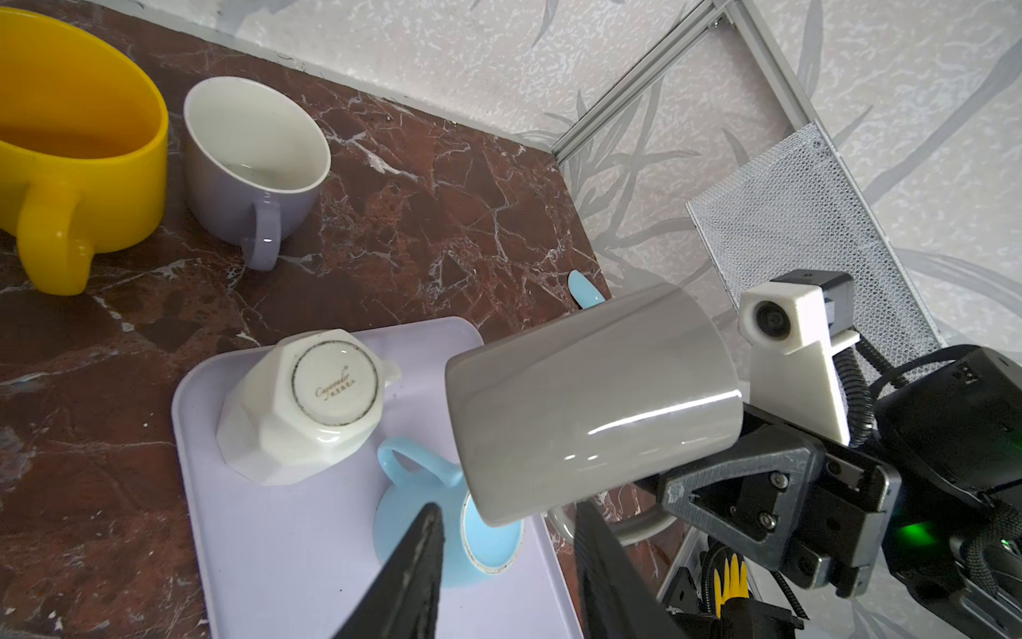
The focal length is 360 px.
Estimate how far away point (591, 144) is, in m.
0.780
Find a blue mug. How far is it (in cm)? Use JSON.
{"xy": [480, 549], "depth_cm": 23.2}
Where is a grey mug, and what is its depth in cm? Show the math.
Location: (257, 149)
Endpoints: (201, 224), (285, 96)
Size in pixels = sqrt((285 - 201)^2 + (224 - 96)^2) = 153 px
True size: about 11.2 cm
Distance from the camera = focal length * true size / size in pixels = 360 * 11.2 / 153 = 26.4 cm
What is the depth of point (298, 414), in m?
0.184
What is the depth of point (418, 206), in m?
0.447
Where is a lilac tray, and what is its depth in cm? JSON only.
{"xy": [289, 566], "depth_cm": 24.5}
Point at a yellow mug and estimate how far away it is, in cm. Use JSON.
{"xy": [83, 109], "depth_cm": 21.2}
